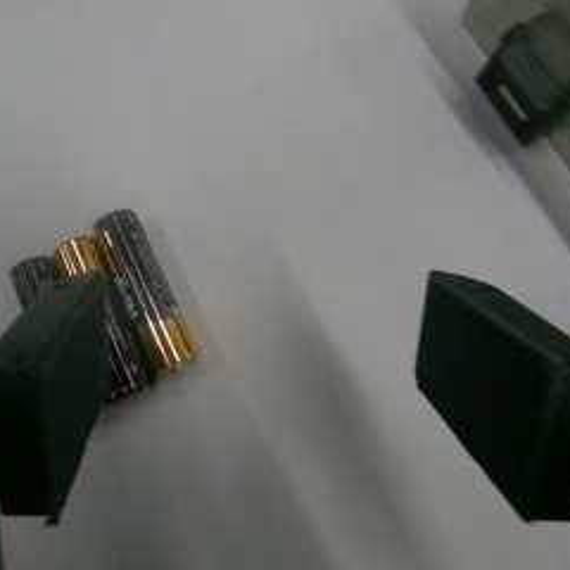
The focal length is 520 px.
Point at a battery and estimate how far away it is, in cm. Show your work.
Location: (165, 338)
Edges: (107, 215), (180, 369)
Size in the image = sqrt((180 - 107)^2 + (369 - 215)^2) = 170 px
Physical size ≈ 5.0 cm
Depth = focal length * physical size / size in the image = 520 * 5.0 / 170 = 15.3 cm
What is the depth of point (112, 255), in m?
0.148
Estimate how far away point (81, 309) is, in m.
0.084
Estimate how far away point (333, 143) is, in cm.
16.4
